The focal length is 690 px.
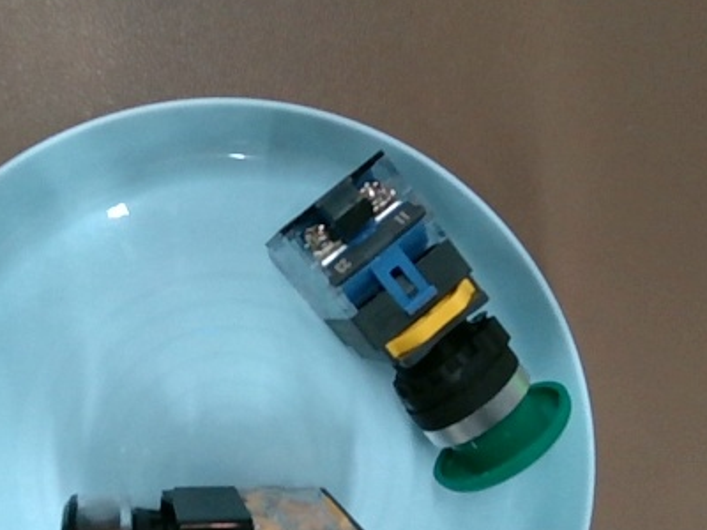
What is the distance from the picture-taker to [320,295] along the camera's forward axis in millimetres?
165

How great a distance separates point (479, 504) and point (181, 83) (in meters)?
0.14

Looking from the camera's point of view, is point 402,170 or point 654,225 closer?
point 402,170

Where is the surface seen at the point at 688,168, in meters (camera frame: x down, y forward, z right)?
(-0.027, 0.210, 0.095)

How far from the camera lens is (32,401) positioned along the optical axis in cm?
16.8

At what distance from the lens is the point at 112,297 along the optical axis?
0.568 ft

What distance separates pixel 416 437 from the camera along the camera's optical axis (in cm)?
18.8

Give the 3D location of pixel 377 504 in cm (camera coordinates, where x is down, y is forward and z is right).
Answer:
(6.6, 18.5, 0.7)

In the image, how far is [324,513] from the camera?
0.538 feet

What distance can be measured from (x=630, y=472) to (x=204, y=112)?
15.6 cm

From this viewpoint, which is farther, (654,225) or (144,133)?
(654,225)

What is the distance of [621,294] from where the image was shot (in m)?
0.20

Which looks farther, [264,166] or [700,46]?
[700,46]

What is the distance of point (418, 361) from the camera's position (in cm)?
15.9

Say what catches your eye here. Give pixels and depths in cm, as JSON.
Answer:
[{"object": "plate", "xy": [9, 354], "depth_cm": 16.7}]

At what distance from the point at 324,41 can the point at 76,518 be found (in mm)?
136

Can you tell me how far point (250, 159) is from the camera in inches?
6.91

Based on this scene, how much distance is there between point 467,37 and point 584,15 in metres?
0.04
